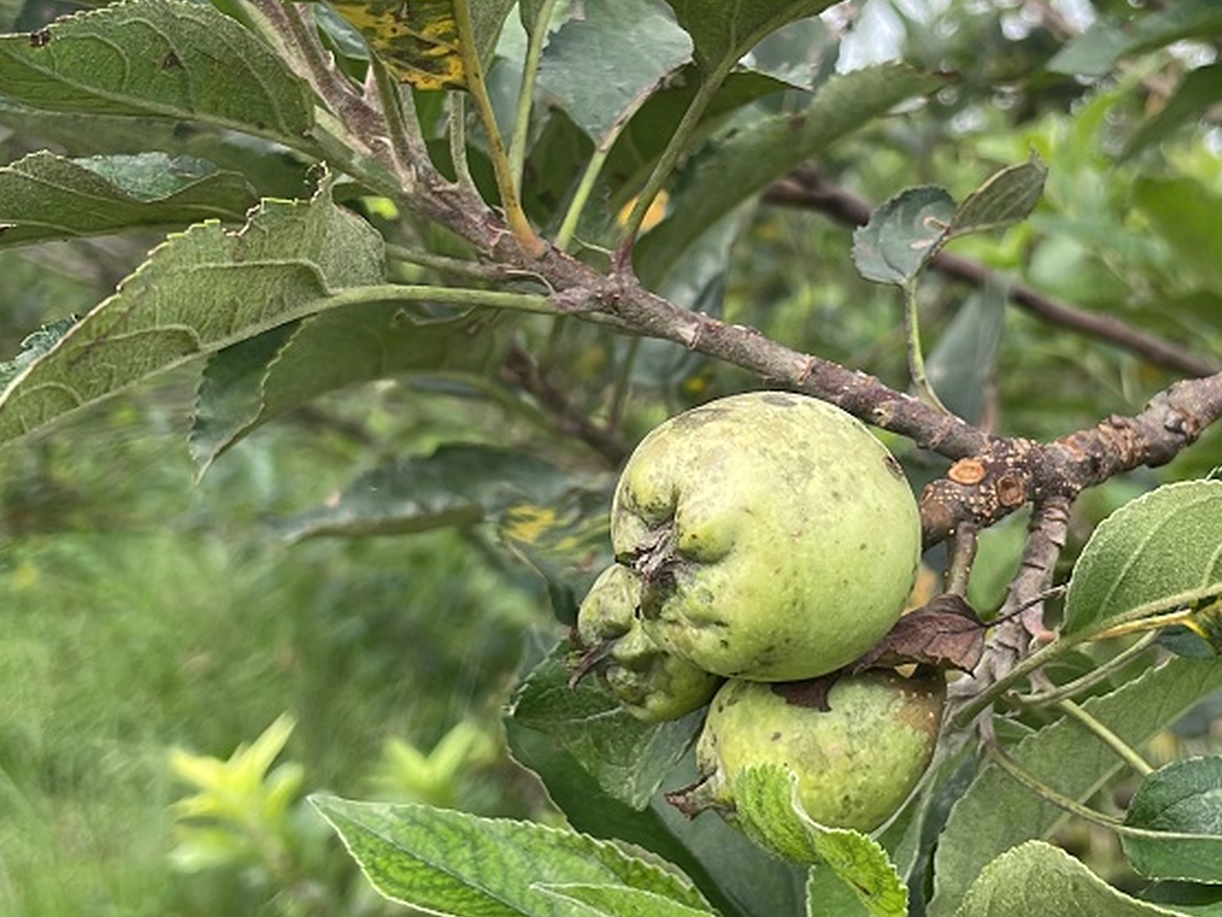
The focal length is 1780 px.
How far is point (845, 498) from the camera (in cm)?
24.8
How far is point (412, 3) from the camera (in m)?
0.26
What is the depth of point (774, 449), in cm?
25.0
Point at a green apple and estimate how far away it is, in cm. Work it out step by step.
Pixel: (765, 537)
Opposite edges: (614, 498), (913, 575)
Apparent size = √((913 - 614)² + (575 - 498)²) = 309 px
Physical size ≈ 4.3 cm
Distance = focal length · physical size / apparent size = 1780 · 4.3 / 309 = 24.8 cm
